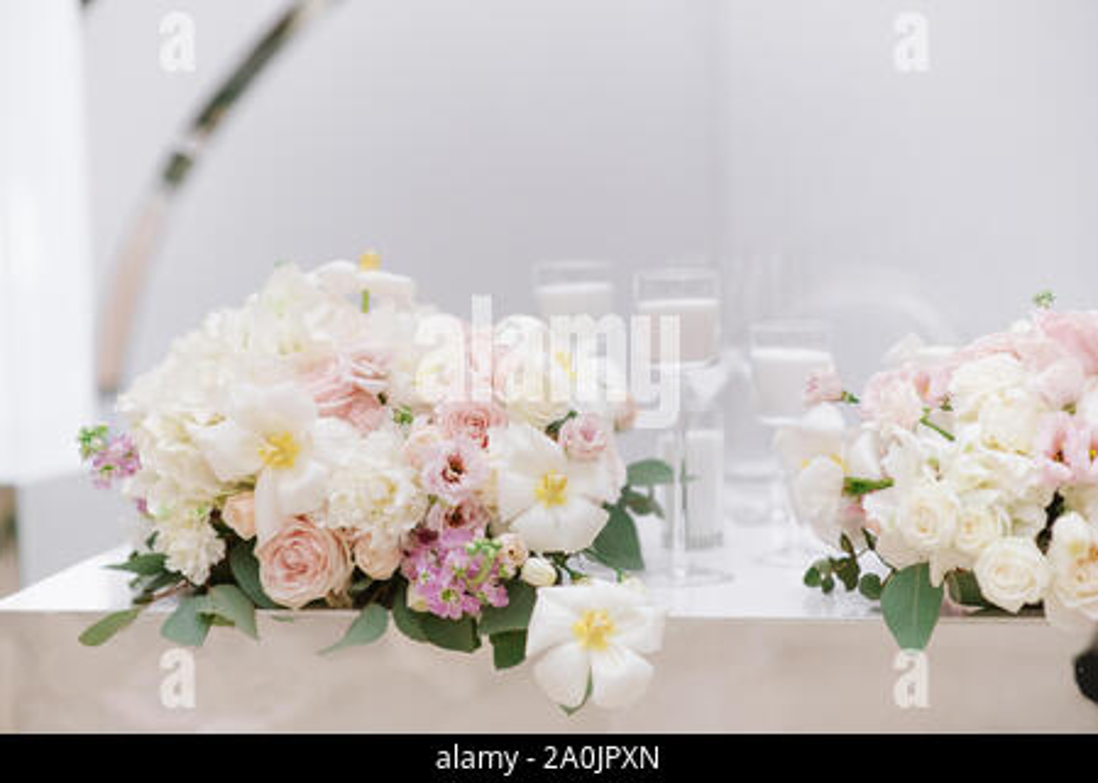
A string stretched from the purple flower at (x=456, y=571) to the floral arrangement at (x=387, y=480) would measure 8 centimeters.
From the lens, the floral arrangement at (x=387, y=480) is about 124 centimeters away.
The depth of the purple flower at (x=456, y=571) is 120 centimeters.
